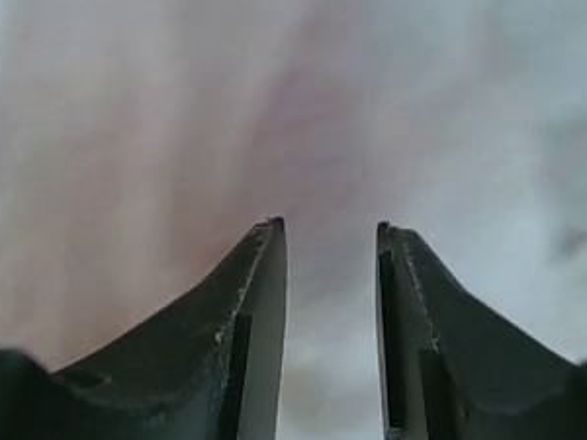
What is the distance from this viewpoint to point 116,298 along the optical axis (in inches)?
10.12

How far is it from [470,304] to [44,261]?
0.175 metres

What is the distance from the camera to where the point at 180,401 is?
6.2 centimetres

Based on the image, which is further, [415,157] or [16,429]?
[415,157]

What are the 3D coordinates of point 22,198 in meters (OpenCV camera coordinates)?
(-0.078, -0.007, 0.229)

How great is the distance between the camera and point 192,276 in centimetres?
25.7

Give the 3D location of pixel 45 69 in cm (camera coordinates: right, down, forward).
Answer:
(-6.6, -4.1, 20.7)

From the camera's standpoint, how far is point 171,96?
0.720ft

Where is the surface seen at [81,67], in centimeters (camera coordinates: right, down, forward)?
(-5.7, -4.2, 20.9)

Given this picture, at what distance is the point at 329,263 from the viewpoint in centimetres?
26.8

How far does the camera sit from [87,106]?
0.706 feet

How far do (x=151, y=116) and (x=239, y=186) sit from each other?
0.038m

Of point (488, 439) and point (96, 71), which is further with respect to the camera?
point (96, 71)

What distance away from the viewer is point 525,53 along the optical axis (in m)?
0.239

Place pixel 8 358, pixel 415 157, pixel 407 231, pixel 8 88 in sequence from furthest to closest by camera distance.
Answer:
pixel 415 157
pixel 8 88
pixel 407 231
pixel 8 358

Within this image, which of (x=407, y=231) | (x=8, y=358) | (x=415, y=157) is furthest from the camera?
(x=415, y=157)

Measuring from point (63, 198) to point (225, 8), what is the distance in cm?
7.4

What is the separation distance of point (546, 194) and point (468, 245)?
0.111 ft

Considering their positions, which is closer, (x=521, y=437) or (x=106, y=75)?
(x=521, y=437)

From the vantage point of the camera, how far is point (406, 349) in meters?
0.110

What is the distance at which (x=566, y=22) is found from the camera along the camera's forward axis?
0.235 m

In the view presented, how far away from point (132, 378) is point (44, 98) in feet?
0.501

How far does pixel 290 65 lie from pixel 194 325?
14.2 cm
